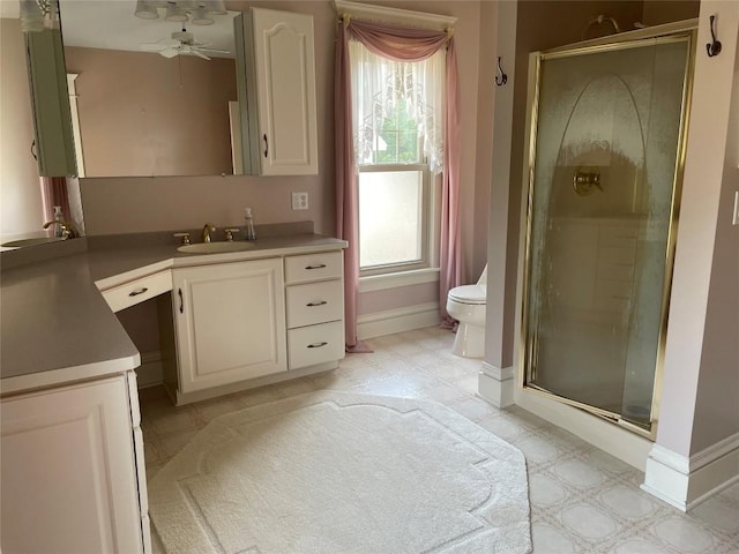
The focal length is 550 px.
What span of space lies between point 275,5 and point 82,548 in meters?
2.97

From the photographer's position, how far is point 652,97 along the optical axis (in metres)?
2.24

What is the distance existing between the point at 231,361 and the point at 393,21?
240cm

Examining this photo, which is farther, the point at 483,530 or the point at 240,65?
the point at 240,65

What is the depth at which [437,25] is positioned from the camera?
3797mm

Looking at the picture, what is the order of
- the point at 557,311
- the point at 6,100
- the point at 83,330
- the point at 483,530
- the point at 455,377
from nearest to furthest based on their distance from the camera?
1. the point at 83,330
2. the point at 483,530
3. the point at 6,100
4. the point at 557,311
5. the point at 455,377

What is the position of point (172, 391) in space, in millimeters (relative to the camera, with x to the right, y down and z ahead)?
(-1059, 618, 2967)

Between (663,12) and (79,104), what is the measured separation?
9.69ft

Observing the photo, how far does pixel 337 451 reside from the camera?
244 cm

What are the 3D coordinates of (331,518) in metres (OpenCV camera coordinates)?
(-0.13, 0.87, 1.98)

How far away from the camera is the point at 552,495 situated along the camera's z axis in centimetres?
212

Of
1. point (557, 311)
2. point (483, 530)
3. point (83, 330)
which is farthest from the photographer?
point (557, 311)

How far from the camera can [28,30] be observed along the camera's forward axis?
2.46 m

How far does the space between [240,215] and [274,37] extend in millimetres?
1031

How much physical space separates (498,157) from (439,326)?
1.87 meters

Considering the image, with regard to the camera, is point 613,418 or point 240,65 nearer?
point 613,418

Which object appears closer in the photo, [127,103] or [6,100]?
[6,100]

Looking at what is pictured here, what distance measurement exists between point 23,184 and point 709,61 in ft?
8.92

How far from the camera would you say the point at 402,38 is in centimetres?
360

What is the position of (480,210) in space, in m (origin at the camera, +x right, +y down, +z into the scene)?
(0.86, -0.51, 4.25)

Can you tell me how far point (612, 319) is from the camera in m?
2.53

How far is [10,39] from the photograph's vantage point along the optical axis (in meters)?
2.34

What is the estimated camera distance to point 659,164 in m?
2.24
